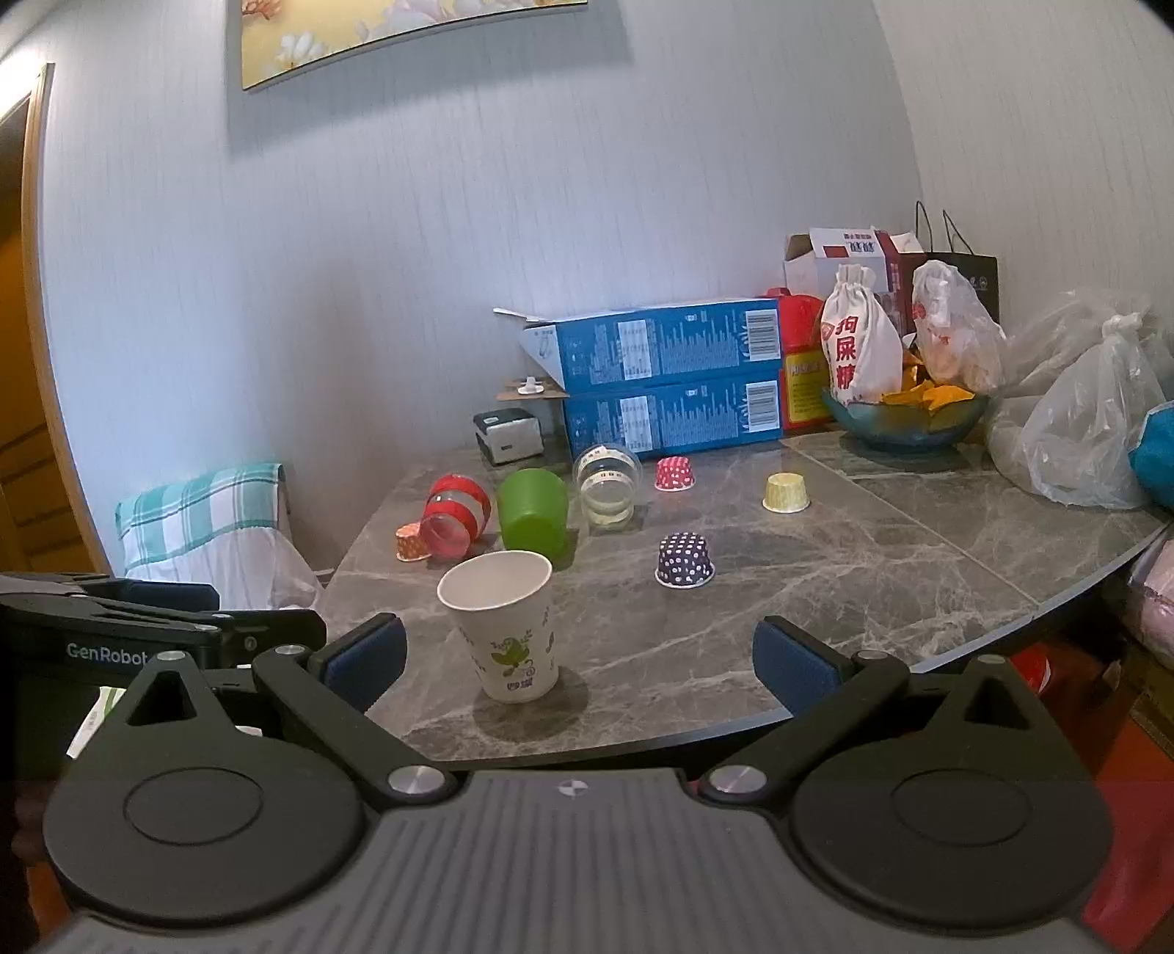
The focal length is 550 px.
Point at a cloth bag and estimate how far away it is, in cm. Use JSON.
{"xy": [862, 343], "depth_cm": 57.6}
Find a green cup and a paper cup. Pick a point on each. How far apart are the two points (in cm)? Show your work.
Green cup: pixel (532, 498), depth ≈ 48.6 cm
Paper cup: pixel (486, 617), depth ≈ 28.5 cm
Difference in the image plane ≈ 6.2 cm
Depth difference = 48.6 - 28.5 = 20.1 cm
Straight-line distance = sqrt(difference in the image plane^2 + depth difference^2) = sqrt(6.2^2 + 20.1^2) = 21.0 cm
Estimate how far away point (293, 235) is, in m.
0.804
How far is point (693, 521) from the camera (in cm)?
52.3
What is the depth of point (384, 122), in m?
0.757
